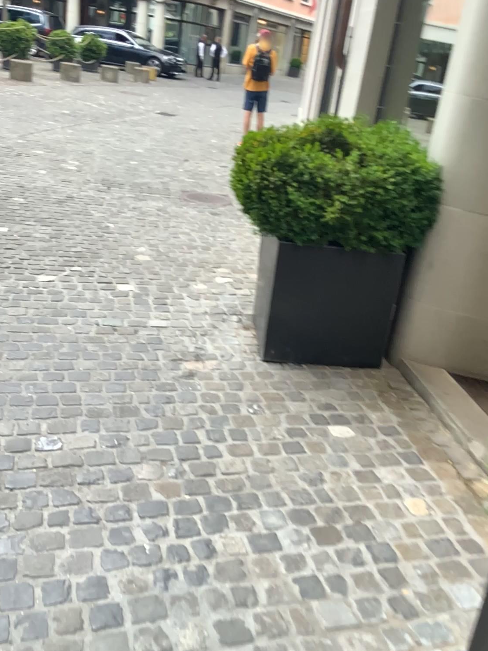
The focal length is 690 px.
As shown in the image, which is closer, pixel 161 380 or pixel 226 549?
pixel 226 549

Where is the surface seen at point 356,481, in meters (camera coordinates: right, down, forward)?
(0.40, 0.56, 2.43)

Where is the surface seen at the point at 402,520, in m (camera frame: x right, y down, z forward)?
(0.52, 0.64, 2.22)

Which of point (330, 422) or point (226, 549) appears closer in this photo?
point (226, 549)

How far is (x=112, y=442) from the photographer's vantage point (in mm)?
2491

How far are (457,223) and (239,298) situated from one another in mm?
1438

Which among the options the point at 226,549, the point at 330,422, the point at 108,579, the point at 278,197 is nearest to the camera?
the point at 108,579

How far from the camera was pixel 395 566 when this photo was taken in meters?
2.00

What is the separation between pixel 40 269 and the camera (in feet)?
13.9

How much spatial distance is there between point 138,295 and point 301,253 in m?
1.16

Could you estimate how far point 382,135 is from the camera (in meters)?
3.18

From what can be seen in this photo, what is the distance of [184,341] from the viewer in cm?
343

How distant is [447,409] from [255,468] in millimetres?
1011

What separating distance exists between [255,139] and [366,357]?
1.17m

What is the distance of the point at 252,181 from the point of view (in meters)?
3.12

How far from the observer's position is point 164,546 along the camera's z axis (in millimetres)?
1999

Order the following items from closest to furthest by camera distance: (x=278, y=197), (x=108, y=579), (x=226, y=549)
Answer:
(x=108, y=579) → (x=226, y=549) → (x=278, y=197)

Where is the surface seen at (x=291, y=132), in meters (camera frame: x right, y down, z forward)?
(0.22, -0.88, 3.18)

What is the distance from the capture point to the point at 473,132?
3.01m

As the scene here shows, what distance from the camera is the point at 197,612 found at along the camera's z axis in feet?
5.80

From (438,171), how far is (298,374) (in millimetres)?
1124

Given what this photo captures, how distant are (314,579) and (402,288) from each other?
1774 millimetres
